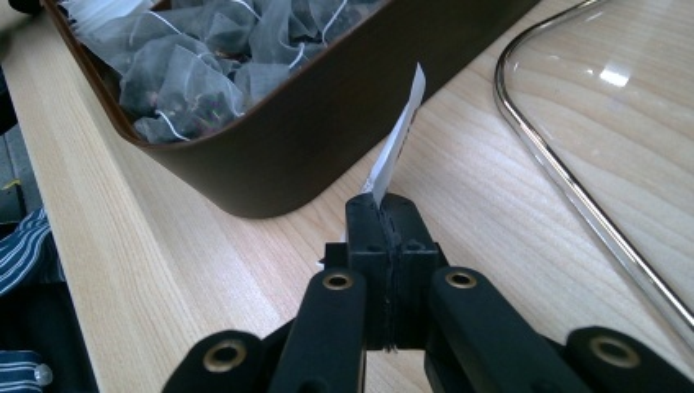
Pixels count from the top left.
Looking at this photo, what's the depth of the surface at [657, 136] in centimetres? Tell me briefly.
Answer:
Looks like 14.0cm.
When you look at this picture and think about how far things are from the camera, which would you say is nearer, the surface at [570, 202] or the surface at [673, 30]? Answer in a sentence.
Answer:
The closer one is the surface at [570, 202].
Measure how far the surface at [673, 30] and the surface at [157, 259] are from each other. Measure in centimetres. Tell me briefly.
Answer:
About 26.4cm apart.
